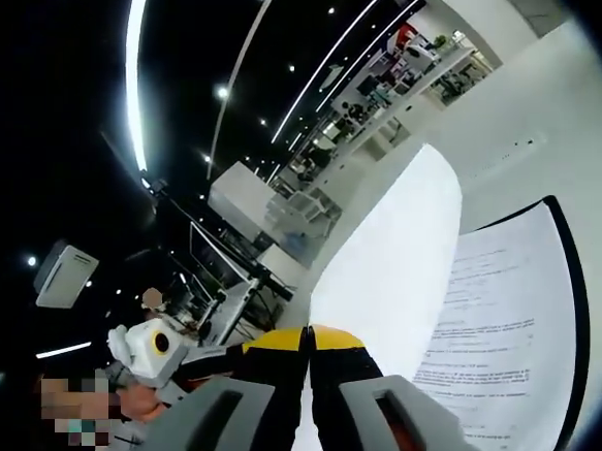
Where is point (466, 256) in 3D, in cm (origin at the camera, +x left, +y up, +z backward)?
(-20.1, -3.6, -20.8)

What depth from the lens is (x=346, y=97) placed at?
467.0 centimetres

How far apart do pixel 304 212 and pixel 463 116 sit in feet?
10.336

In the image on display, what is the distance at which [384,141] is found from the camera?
9.984 feet

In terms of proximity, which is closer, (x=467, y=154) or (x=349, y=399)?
(x=349, y=399)

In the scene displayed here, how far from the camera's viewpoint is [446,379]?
0.410 feet

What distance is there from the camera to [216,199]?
4.652 m

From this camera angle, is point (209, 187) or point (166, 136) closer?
point (166, 136)

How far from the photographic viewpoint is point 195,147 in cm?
344.0

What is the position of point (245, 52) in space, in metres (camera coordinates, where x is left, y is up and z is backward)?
(0.727, 2.275, -2.116)

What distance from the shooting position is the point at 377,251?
0.146m

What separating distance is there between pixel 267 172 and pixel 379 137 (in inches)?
123.27

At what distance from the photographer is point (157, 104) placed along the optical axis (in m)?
2.149

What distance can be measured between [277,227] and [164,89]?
10.920 ft

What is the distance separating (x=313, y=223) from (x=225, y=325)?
316.0cm

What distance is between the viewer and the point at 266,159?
5.337m

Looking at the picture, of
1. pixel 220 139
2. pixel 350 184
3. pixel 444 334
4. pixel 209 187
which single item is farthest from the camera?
pixel 209 187

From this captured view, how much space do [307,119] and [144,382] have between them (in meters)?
5.540

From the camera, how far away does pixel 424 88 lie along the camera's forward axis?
1567 millimetres

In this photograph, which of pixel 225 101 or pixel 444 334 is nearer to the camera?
pixel 444 334

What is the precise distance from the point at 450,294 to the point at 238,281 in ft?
1.929

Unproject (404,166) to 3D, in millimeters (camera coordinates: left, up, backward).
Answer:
(-342, 198, -651)

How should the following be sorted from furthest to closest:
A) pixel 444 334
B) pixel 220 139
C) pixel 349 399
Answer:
pixel 220 139, pixel 444 334, pixel 349 399
